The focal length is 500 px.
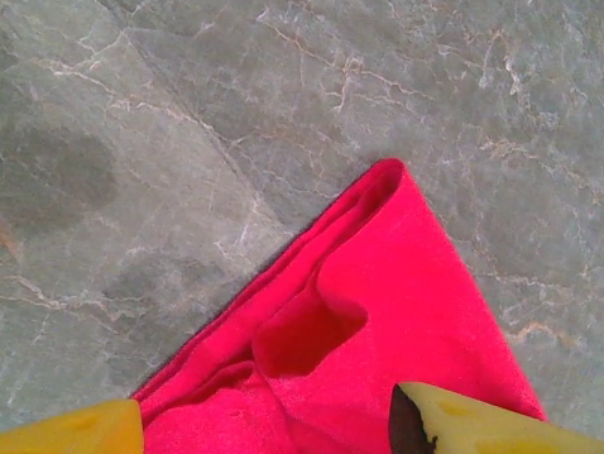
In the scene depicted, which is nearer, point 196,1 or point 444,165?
point 196,1

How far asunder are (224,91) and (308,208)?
61 millimetres

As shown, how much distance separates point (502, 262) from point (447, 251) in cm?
6.5

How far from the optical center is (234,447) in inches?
8.21

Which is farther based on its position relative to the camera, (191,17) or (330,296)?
(330,296)

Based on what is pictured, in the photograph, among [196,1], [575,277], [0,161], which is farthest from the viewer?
[575,277]

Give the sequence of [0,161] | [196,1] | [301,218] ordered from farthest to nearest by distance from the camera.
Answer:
1. [301,218]
2. [196,1]
3. [0,161]

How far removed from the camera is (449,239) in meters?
0.265

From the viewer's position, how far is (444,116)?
23.8 centimetres

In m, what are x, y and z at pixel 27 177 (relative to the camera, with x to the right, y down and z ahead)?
(-0.083, -0.015, 0.143)

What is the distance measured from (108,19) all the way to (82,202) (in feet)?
0.187

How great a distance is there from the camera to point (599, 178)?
0.335 meters

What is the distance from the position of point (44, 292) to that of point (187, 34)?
3.80 inches

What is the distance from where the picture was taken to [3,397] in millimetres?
157

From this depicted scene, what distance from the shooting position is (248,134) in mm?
182

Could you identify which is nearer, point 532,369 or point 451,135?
point 451,135

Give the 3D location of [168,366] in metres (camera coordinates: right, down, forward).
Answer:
(-0.052, 0.054, 0.188)

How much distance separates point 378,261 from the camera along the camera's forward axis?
0.750 feet

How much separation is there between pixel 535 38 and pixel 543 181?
83 millimetres

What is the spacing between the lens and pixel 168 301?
0.597 feet

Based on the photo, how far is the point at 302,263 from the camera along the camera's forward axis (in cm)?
20.9

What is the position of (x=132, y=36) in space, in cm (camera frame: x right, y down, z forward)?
(-5.3, -5.9, 15.0)

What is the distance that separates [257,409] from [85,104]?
0.138 m
